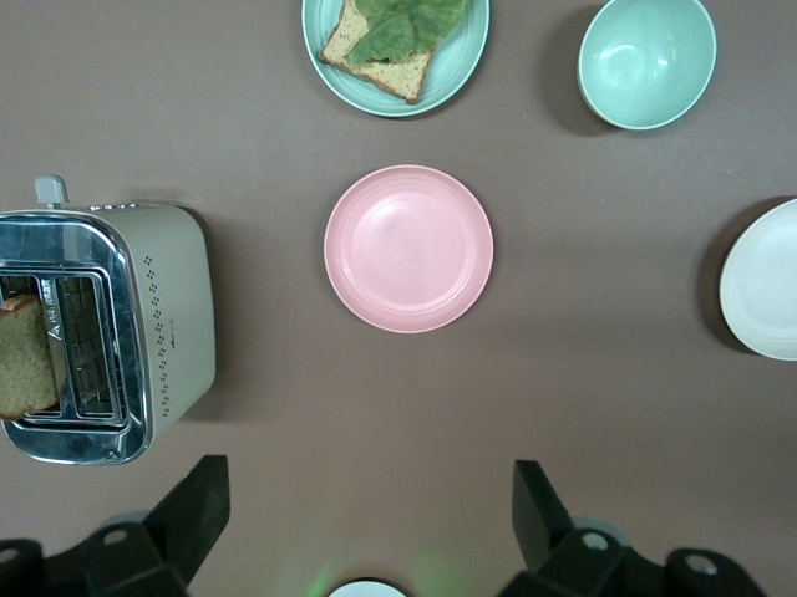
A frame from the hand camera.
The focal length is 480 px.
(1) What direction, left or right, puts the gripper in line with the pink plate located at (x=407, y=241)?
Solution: Right.
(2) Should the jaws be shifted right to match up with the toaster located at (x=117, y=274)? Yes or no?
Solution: No.
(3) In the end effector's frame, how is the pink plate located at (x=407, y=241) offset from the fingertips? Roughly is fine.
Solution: 2 cm right, 10 cm up, 43 cm forward.
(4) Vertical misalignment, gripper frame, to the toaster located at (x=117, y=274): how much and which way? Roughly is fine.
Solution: 7 cm up.
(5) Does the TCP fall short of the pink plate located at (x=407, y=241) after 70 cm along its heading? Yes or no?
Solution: No.
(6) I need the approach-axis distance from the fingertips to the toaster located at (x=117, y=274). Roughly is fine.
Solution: Around 27 cm.
